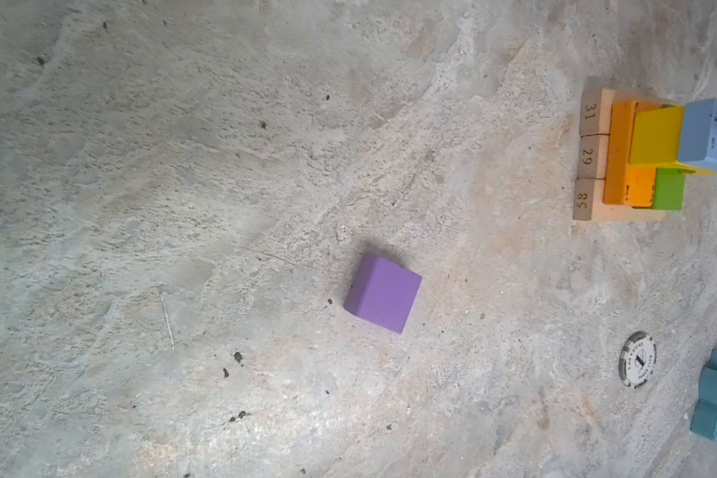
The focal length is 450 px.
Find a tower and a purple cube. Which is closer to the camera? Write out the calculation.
Tower: at (660, 155), depth ≈ 24.8 cm
Purple cube: at (383, 293), depth ≈ 22.0 cm
Depths: 22.0 < 24.8
Answer: purple cube
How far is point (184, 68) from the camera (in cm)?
18.3
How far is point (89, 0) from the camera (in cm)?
16.6
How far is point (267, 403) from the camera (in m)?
0.217
